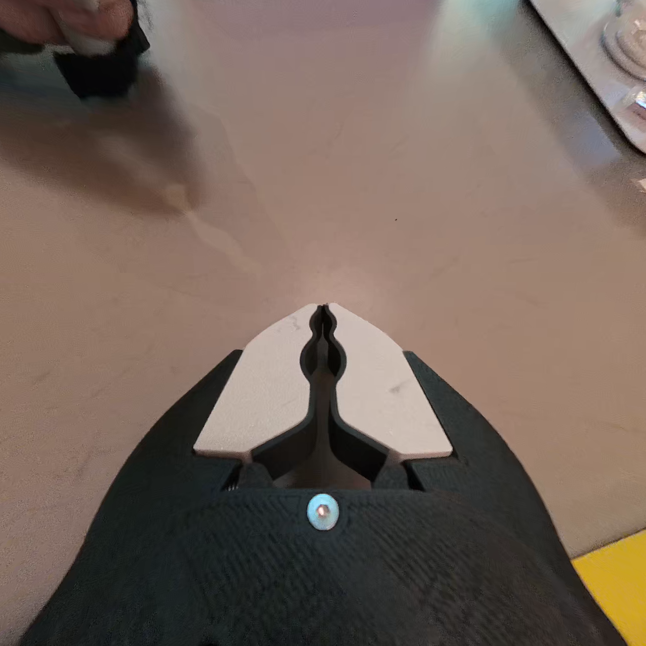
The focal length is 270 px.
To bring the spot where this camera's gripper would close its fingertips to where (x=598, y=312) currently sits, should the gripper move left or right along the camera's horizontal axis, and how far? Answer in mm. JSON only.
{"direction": "right", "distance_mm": 188}

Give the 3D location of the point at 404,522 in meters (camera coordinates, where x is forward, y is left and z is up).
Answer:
(0.049, -0.015, -0.036)

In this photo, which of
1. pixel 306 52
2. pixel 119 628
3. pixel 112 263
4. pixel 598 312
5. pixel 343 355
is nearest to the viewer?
pixel 119 628

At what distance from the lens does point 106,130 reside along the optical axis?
168 mm

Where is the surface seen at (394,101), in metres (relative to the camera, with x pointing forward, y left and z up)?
(0.210, -0.056, 0.171)

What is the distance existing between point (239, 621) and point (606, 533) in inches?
8.35

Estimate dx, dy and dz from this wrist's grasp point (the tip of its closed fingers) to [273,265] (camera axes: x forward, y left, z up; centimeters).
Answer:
(1.7, 3.0, 2.6)

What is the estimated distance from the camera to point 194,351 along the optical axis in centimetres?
14.3

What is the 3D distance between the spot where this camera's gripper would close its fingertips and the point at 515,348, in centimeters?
12.5

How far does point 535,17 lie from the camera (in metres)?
0.264

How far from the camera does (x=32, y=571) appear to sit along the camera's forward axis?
0.112 meters

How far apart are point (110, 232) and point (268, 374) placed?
0.139 meters

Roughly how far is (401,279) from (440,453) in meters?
0.124

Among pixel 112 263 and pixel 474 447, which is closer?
pixel 474 447

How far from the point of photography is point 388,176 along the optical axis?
0.626 feet

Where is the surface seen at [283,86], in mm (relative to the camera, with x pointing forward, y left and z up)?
(198, 29, 172)

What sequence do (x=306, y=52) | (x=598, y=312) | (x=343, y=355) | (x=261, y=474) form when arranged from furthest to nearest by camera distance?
(x=306, y=52) → (x=598, y=312) → (x=343, y=355) → (x=261, y=474)

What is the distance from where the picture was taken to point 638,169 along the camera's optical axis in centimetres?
22.8

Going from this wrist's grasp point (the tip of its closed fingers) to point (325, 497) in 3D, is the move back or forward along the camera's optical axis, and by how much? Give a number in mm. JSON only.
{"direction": "back", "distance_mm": 92}

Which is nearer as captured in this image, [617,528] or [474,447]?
[474,447]

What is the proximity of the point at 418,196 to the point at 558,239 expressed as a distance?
108mm

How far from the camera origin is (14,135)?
0.159 m

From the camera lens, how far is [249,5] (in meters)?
0.214

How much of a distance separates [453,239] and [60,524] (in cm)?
25.7

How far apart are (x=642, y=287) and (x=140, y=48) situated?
379 millimetres

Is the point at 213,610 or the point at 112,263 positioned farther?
the point at 112,263

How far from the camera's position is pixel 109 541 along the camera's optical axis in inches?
1.94
